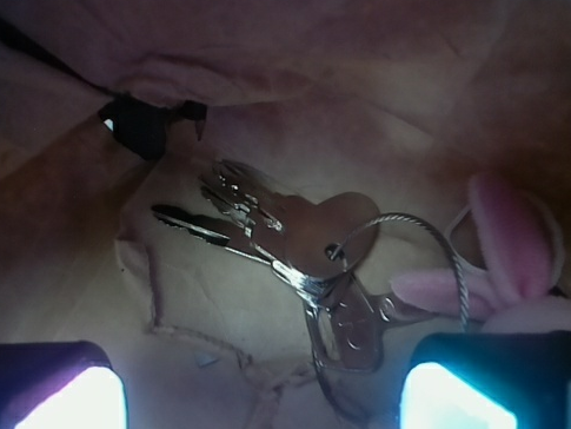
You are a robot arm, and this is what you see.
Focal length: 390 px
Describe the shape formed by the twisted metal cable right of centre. It forms a rounded loop.
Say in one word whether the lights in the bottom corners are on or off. On
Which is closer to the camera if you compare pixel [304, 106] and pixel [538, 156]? pixel [538, 156]
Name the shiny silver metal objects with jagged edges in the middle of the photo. They are keys.
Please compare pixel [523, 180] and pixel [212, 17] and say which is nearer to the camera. pixel [212, 17]
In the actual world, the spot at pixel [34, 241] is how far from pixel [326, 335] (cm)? 10.0
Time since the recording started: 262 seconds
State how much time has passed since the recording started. 262 seconds have passed since the recording started.
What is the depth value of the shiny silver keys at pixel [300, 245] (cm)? 11.9
